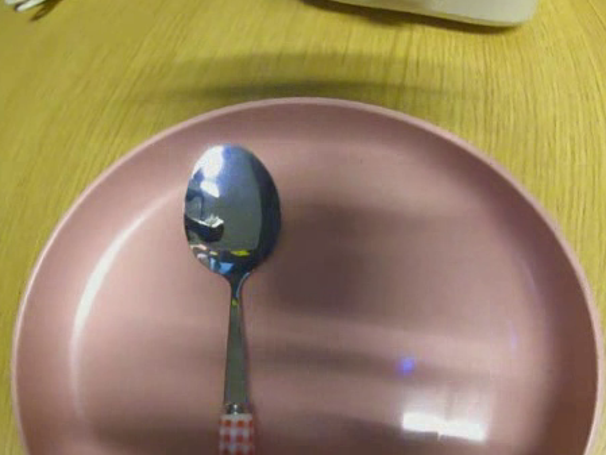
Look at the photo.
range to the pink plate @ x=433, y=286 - 15.4 cm
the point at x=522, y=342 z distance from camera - 13.9 cm
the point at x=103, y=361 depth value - 15.9 cm
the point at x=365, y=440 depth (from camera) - 13.6 cm
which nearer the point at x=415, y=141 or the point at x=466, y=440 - the point at x=466, y=440
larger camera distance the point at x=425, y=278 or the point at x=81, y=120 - the point at x=81, y=120
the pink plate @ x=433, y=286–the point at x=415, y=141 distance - 6.1 cm
